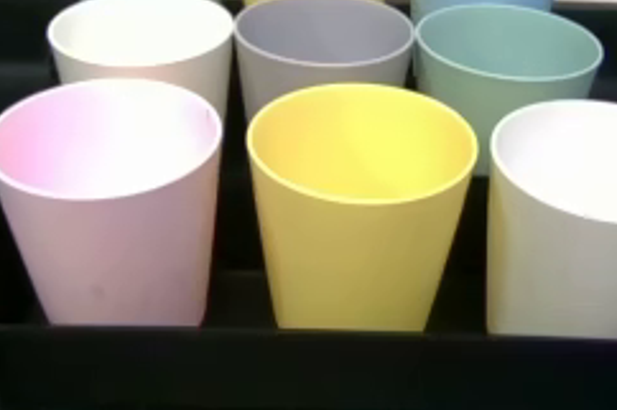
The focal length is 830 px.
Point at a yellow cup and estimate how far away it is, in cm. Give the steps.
Position in the image: (365, 148)
Edges: (363, 85), (363, 327)
Apparent size = 327 - 85 = 242 px
Physical size ~ 8.6 cm
Distance = focal length * physical size / apparent size = 830 * 8.6 / 242 = 29.5 cm
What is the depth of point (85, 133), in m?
0.290
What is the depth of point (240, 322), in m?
0.324
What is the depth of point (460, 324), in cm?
32.2
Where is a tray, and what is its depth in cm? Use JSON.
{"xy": [233, 365], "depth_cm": 27.1}
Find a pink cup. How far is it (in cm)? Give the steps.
Position in the image: (103, 146)
Edges: (101, 80), (101, 324)
Apparent size = 324 - 80 = 244 px
Physical size ~ 8.5 cm
Distance = focal length * physical size / apparent size = 830 * 8.5 / 244 = 28.9 cm
